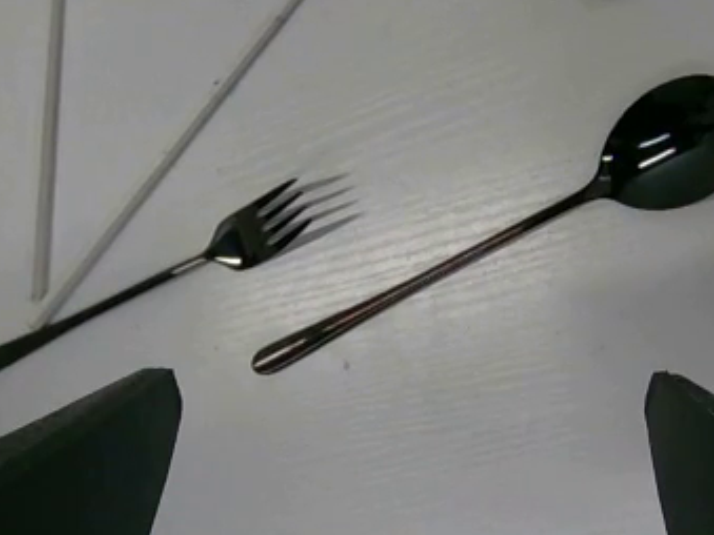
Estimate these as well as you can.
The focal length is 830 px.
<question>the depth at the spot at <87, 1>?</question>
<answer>Around 368 millimeters.</answer>
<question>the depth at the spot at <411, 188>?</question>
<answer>Around 309 millimeters.</answer>
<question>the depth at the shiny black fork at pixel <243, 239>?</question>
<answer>Around 340 millimeters.</answer>
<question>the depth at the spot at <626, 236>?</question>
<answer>Around 276 millimeters.</answer>
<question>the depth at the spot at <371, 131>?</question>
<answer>Around 315 millimeters.</answer>
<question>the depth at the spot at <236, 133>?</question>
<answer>Around 341 millimeters.</answer>
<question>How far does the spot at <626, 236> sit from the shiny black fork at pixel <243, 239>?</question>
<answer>Around 151 millimeters.</answer>
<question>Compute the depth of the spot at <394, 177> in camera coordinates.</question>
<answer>Around 312 millimeters.</answer>
